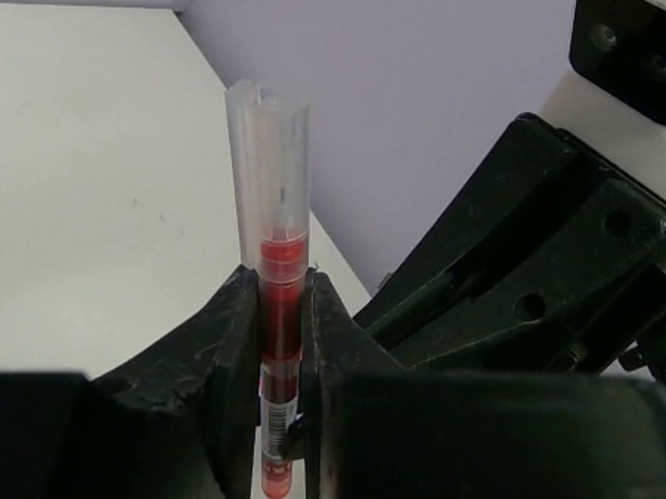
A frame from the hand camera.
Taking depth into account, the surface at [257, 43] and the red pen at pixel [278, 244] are 85.2 cm apart.
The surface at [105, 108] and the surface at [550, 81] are 55.7 cm apart.
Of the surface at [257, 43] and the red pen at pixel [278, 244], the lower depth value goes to the red pen at pixel [278, 244].
